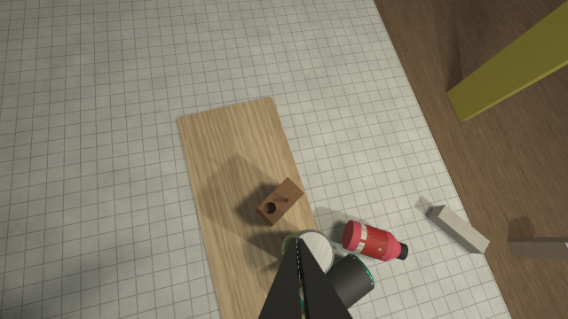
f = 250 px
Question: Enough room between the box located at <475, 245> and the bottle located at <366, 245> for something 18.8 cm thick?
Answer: no

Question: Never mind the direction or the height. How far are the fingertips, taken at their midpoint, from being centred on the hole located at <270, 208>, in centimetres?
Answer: 5.0 cm

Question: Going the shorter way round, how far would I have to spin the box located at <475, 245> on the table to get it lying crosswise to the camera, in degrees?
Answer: 41°

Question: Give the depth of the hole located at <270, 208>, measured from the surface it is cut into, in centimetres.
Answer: 2.2 cm

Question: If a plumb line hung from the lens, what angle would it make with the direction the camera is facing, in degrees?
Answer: 19°

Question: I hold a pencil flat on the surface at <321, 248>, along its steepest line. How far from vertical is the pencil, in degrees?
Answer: 90°

